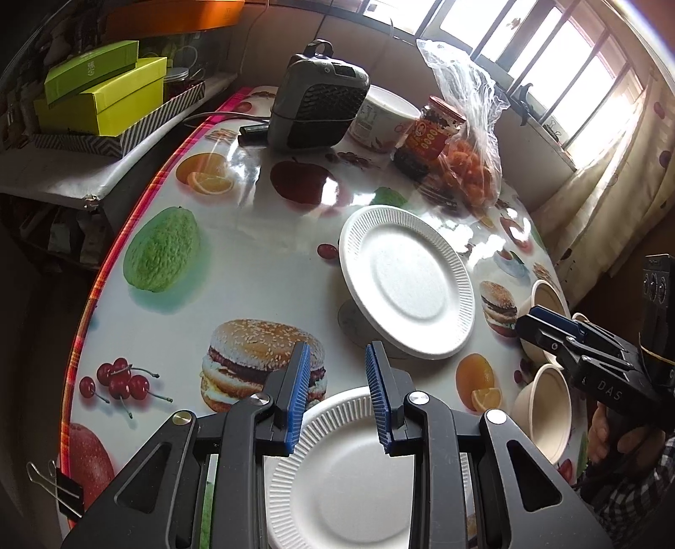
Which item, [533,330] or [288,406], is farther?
[533,330]

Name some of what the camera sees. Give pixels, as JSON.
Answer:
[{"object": "binder clip", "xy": [55, 490]}]

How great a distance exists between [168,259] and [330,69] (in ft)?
0.82

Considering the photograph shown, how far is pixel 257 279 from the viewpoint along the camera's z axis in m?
0.21

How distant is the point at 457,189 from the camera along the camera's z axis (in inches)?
15.66

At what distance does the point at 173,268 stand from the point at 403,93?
612 millimetres

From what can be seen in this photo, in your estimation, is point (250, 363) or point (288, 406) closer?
point (288, 406)

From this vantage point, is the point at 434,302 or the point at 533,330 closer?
the point at 533,330

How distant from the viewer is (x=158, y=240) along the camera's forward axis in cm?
19.3

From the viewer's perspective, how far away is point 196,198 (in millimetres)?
228

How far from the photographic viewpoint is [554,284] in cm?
40.3

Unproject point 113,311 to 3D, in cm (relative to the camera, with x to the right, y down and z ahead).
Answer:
(-18.0, 2.2, 15.2)

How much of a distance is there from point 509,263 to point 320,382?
1.244 ft

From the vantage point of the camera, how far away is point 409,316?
238 millimetres

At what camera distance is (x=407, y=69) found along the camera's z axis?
432 millimetres

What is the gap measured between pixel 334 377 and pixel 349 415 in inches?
1.37

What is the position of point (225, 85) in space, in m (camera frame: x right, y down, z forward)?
(-0.249, -0.444, 0.418)

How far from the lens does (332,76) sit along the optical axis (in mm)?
215
